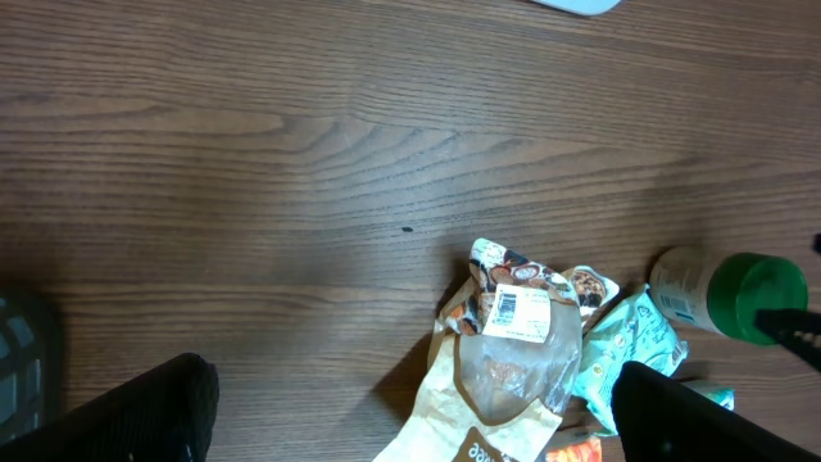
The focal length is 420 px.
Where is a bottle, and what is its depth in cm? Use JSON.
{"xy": [729, 295], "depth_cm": 30.5}
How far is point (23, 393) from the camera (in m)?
0.23
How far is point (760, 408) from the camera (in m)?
0.41
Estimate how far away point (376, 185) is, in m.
0.32
